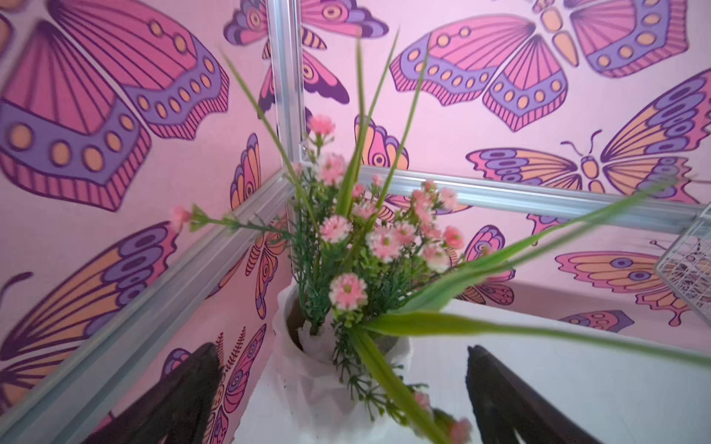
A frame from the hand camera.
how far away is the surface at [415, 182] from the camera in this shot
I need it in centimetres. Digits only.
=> 39.6
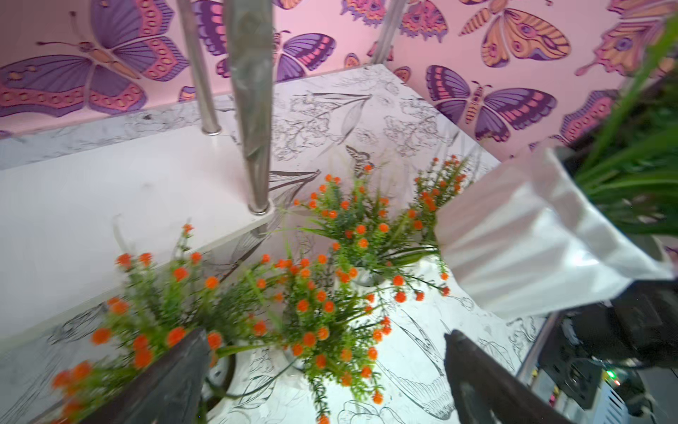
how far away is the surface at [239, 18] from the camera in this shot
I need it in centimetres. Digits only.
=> 16.0
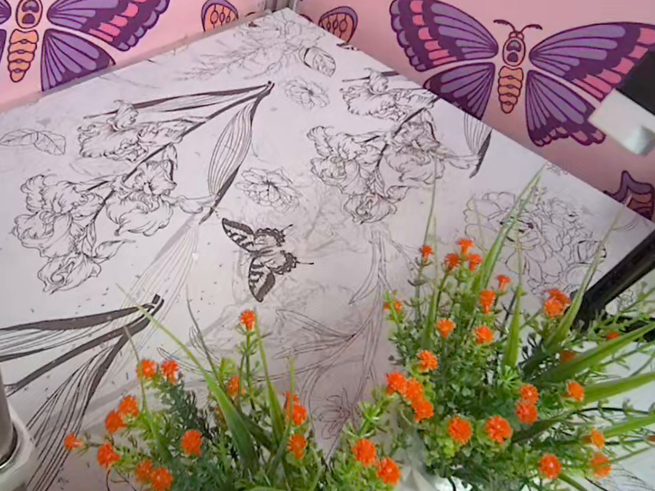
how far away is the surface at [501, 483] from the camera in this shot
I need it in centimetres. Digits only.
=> 26.8
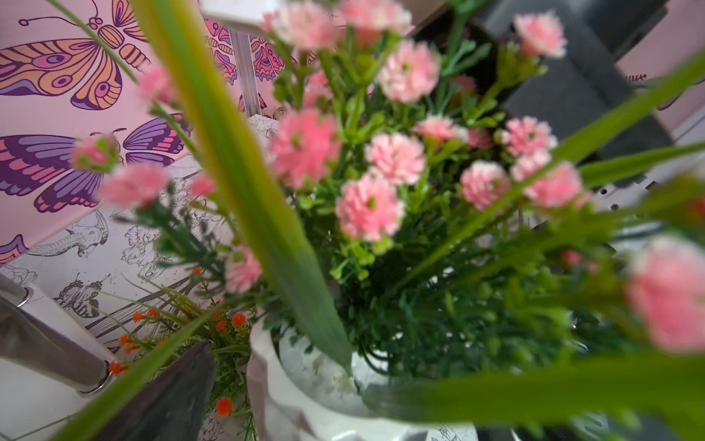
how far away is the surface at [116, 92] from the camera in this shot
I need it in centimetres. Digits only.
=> 46.0
